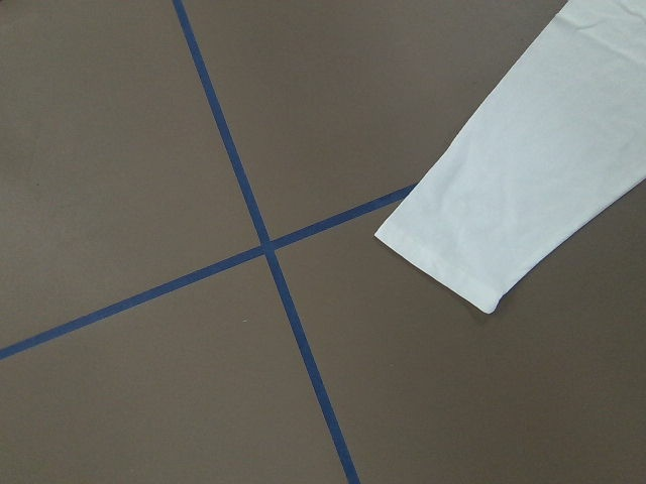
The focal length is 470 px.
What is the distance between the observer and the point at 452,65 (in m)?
0.48

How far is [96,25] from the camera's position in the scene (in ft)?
1.74

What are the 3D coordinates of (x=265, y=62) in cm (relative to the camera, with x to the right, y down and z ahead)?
(-6.2, -19.6, 50.3)

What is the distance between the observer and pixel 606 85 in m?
0.46

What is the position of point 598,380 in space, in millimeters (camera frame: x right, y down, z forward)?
(245, 122, 418)

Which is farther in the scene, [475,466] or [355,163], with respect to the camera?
[355,163]

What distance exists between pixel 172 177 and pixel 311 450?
0.992 ft

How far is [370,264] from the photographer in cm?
45.5

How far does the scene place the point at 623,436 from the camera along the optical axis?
0.41 meters

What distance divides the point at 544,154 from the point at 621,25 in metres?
0.16

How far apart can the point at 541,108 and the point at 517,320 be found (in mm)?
212

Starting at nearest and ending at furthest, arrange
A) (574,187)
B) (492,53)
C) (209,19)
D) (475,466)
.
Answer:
(475,466), (574,187), (492,53), (209,19)

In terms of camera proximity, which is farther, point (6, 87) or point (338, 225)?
point (6, 87)

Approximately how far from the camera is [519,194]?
453 millimetres

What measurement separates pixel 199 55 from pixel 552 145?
37.9 centimetres

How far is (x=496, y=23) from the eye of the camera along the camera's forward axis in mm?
487

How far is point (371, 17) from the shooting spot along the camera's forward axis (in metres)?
0.50

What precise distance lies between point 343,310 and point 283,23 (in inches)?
12.40

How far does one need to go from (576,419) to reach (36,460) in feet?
1.66

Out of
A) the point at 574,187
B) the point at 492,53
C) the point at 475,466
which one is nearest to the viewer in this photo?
the point at 475,466

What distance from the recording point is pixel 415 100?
48.0cm

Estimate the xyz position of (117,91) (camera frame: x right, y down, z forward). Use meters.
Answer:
(-0.225, -0.168, 0.512)

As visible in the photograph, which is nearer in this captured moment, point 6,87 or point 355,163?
point 355,163
